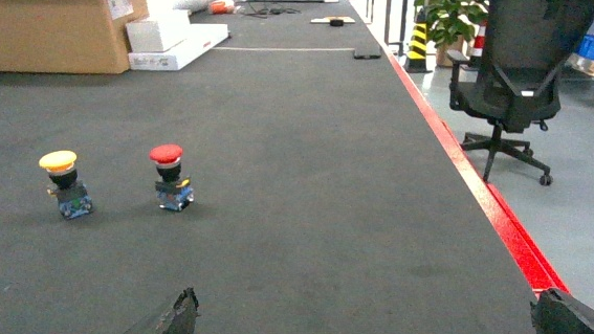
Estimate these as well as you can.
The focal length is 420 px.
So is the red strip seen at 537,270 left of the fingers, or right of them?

right

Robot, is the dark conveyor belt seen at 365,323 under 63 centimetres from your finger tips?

Yes

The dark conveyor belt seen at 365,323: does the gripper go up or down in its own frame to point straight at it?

down

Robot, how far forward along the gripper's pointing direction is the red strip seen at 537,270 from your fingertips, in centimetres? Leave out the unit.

28.5

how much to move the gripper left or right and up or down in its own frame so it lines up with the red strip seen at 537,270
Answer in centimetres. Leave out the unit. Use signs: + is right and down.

[21.5, 21.6]

